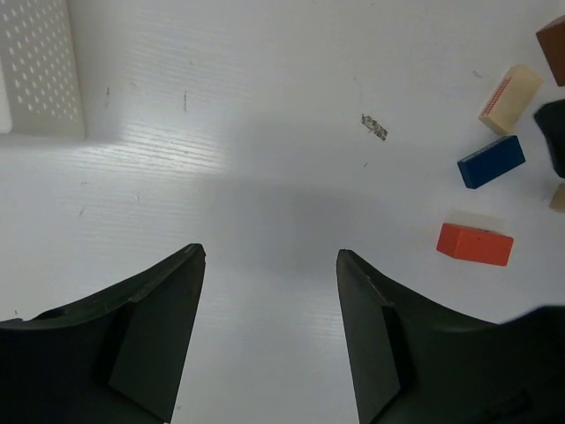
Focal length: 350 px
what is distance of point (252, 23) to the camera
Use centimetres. 29.9 centimetres.
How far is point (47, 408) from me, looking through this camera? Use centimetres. 5.8 centimetres.
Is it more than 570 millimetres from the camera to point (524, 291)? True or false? False.
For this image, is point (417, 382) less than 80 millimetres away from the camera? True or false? True.
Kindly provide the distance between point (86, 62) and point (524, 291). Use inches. 19.4 inches.
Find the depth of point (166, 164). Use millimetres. 308 millimetres.
